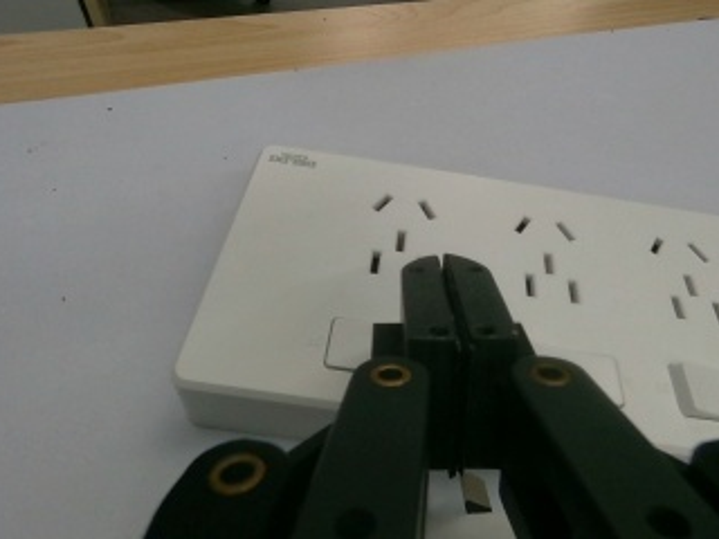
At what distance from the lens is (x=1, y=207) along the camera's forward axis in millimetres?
170

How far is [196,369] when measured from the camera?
114 mm

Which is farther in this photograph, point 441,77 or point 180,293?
point 441,77

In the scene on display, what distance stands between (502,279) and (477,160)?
0.282ft

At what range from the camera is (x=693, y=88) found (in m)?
0.257

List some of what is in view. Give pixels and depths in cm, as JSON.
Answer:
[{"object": "power strip", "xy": [592, 295], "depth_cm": 13.4}]

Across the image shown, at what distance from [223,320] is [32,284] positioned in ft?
0.238

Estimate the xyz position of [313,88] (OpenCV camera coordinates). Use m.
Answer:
(-0.021, -0.083, 0.226)

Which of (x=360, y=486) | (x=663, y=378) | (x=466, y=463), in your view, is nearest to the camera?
(x=360, y=486)

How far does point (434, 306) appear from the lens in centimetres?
8.6

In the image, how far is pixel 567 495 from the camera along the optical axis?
5.5 cm

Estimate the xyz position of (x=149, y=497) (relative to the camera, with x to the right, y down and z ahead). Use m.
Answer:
(-0.050, 0.055, 0.119)

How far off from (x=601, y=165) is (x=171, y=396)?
0.630 feet

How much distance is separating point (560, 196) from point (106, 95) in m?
0.186

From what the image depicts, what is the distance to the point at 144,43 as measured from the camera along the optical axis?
0.272 m

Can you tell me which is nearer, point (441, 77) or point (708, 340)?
point (708, 340)

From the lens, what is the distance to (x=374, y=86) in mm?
231

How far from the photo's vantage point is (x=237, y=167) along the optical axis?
7.49 inches
